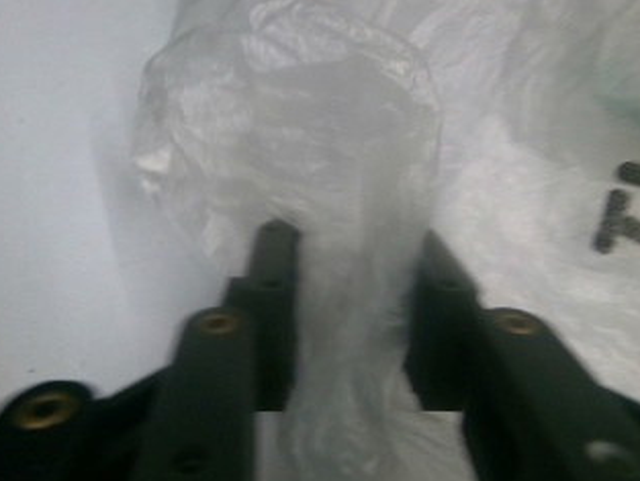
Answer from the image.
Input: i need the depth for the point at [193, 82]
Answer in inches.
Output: It's about 4.9 inches away.
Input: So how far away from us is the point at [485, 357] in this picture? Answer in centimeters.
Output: Looks like 7.1 centimeters.
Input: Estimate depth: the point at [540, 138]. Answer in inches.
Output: That's 5.7 inches.
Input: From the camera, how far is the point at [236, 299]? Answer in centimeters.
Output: Roughly 7.9 centimeters.
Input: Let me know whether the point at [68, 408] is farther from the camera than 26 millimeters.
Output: yes
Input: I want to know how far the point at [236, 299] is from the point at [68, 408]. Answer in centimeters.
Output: Approximately 3.0 centimeters.
